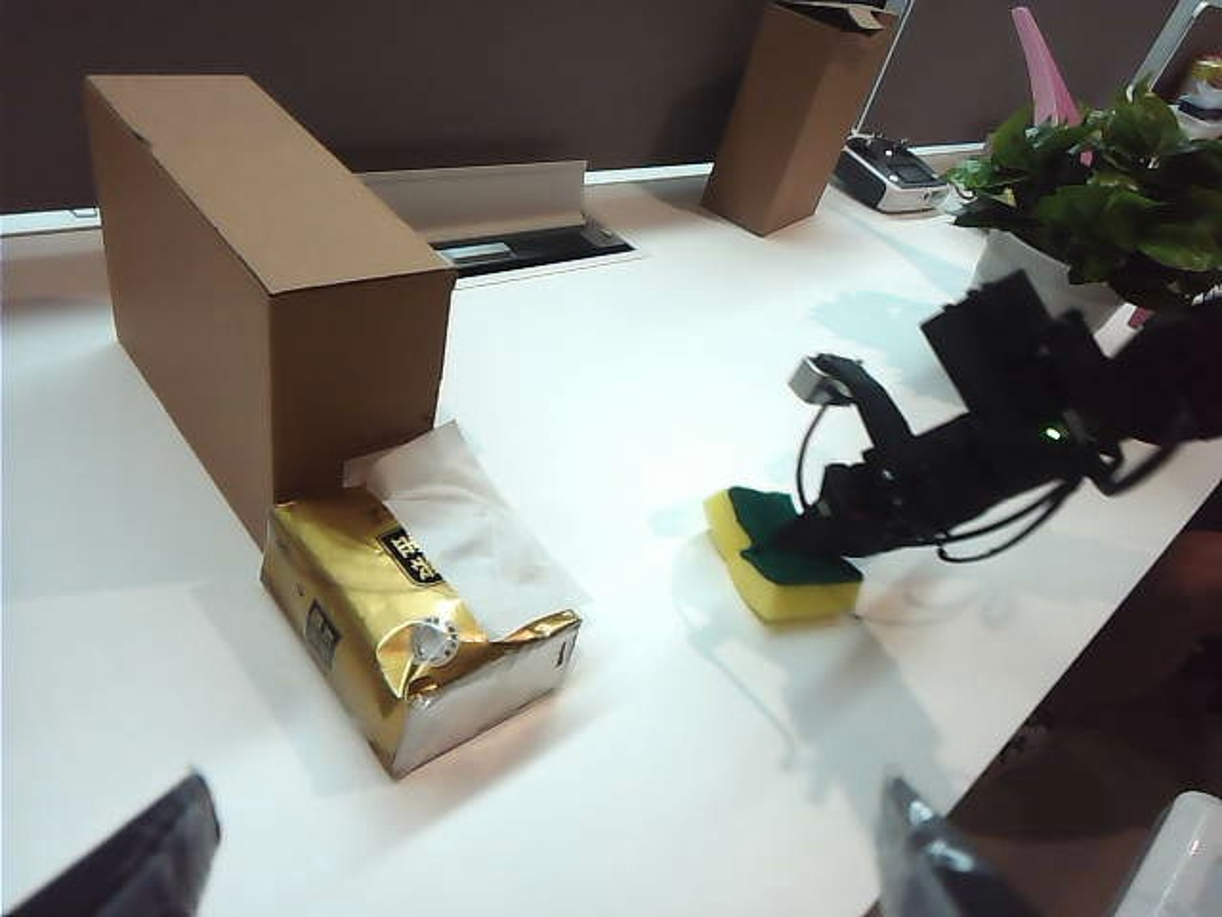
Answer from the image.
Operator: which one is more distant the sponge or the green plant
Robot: The green plant.
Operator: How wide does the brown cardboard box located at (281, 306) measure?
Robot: 25.2 centimetres.
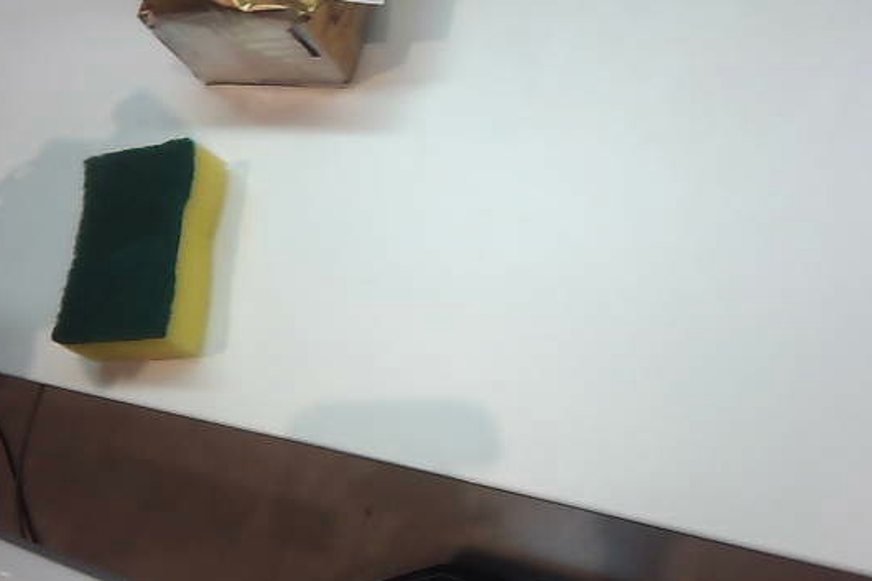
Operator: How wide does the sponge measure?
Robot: 7.3 centimetres.
